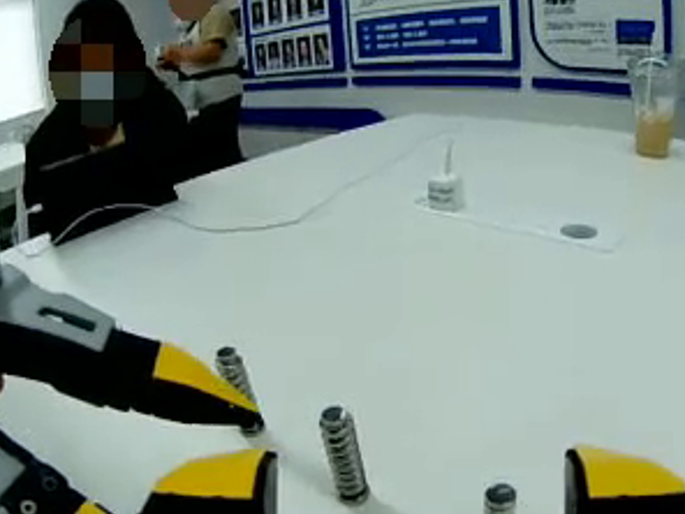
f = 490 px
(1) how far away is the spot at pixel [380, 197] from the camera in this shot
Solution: Roughly 655 mm.
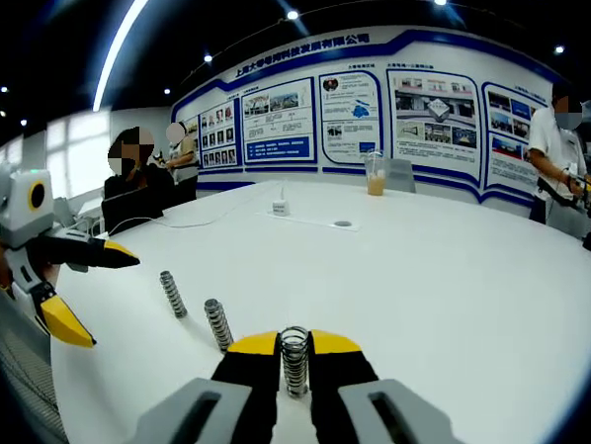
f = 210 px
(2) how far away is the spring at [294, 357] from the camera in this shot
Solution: Roughly 96 mm.
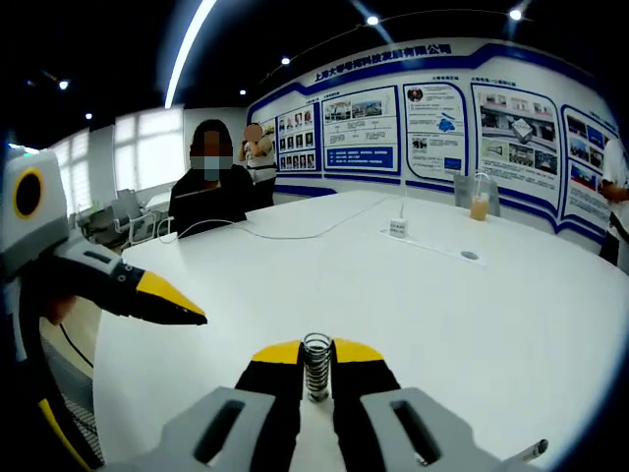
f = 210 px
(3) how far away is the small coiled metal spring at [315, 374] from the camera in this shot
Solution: Roughly 108 mm.
